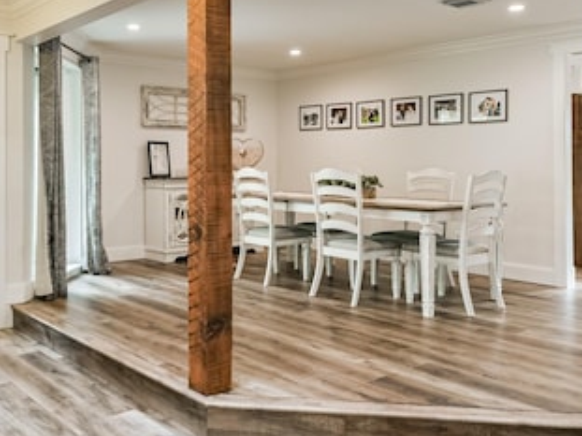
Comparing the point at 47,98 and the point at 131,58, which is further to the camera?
the point at 131,58

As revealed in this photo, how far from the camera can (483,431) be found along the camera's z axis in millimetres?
2753

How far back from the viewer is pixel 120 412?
305 cm

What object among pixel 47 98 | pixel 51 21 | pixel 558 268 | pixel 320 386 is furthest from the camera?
pixel 558 268

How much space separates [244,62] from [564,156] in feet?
11.2

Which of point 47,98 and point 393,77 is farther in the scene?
point 393,77

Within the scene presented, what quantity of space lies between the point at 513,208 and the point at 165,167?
347 cm

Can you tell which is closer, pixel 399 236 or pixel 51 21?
pixel 51 21

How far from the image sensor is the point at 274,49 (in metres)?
6.24

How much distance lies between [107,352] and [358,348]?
140cm

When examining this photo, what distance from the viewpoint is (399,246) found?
4929 millimetres

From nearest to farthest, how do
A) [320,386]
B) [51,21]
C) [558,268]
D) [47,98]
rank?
[320,386] < [51,21] < [47,98] < [558,268]

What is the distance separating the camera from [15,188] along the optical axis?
4412mm

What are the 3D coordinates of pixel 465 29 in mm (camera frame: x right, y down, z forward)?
(1471, -1630, 5481)

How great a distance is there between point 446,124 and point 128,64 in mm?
3304

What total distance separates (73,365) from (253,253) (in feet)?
12.0

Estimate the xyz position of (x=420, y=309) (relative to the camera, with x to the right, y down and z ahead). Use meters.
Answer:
(0.89, 0.64, 4.67)

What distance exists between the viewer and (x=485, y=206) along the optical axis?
456cm

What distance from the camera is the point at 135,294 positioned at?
16.1ft

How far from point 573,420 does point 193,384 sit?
5.17 feet

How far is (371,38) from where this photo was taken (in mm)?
5777

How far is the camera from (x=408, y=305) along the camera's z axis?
4.77m

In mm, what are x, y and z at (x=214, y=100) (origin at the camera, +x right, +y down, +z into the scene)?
(-343, -526, 2725)
